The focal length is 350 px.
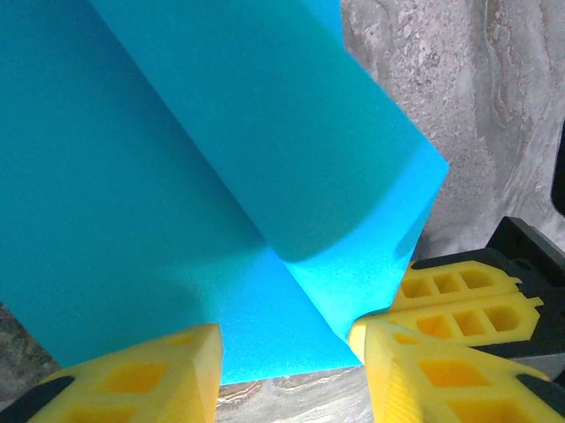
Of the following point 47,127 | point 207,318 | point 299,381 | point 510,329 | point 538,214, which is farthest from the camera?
point 538,214

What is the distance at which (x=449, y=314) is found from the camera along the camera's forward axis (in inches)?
4.84

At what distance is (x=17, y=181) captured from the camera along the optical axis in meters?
0.062

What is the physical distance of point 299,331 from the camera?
11.7 cm

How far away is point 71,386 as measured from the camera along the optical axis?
0.199 ft

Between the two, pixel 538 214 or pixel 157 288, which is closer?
pixel 157 288

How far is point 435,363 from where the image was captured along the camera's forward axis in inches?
2.72

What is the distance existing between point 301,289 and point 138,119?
0.067m

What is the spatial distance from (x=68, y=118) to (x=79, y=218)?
0.020m

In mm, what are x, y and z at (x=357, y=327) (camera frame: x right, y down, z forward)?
(25, 42, 125)

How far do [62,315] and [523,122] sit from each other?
236 millimetres

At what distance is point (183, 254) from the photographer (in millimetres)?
83

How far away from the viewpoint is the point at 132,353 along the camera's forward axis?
0.072 metres

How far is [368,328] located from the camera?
8.8cm

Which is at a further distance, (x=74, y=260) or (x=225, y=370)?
(x=225, y=370)

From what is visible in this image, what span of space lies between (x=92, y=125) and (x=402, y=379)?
0.075 metres

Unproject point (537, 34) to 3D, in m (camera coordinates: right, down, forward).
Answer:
(0.128, -0.091, 0.175)
